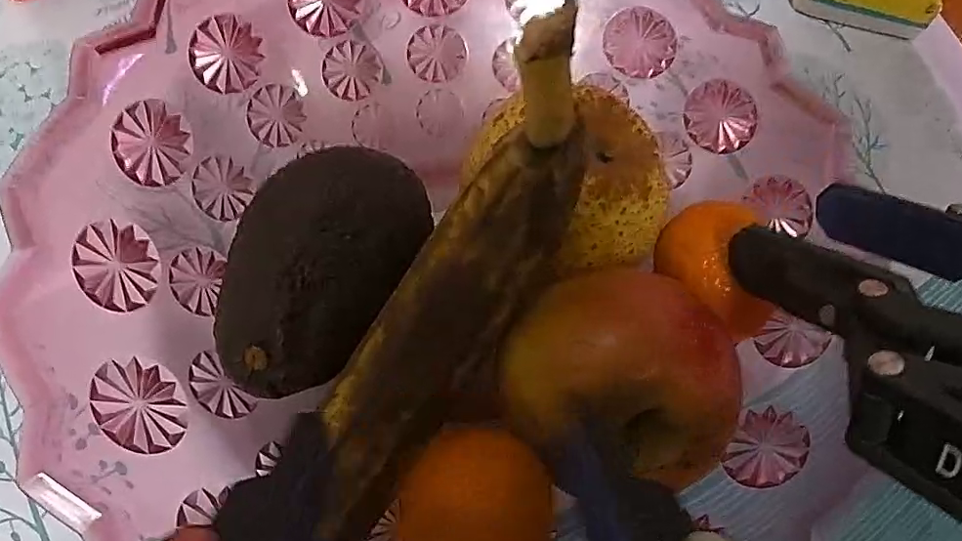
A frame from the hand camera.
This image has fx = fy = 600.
<question>Determine the length of the avocado at <334, 230>.
A) 12.4 cm
B) 20.1 cm
C) 4.7 cm
D) 7.6 cm</question>
<answer>D) 7.6 cm</answer>
<question>Given the apple at <621, 346> and the avocado at <334, 230>, return the one farther from the camera.
A) the apple
B) the avocado</question>
<answer>B) the avocado</answer>
<question>Tell me how far into the scene the banana at <491, 253> sits, measured from the camera.
A) 9.3 cm
B) 20.9 cm
C) 6.2 cm
D) 13.9 cm</question>
<answer>D) 13.9 cm</answer>
